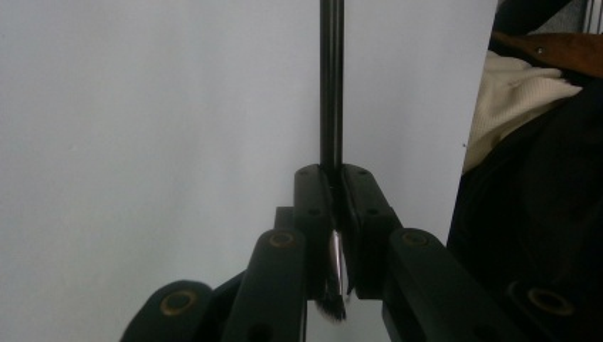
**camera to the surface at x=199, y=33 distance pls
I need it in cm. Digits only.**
17.6

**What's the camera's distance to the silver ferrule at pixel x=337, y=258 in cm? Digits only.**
8.7

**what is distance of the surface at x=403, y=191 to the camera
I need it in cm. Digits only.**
18.9

